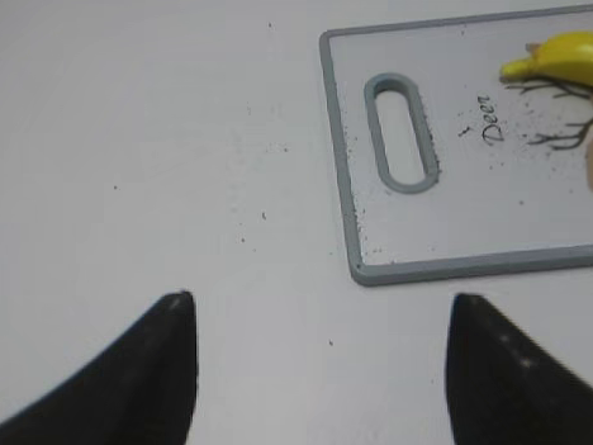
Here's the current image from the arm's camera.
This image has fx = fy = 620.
proximity winner the board at x=345, y=143 vs the point at x=508, y=392 ... The point at x=508, y=392
farther from lens, the point at x=316, y=227 or the point at x=482, y=309 ... The point at x=316, y=227
the board at x=345, y=143 ↔ the point at x=228, y=95 distance ... 10.4 centimetres
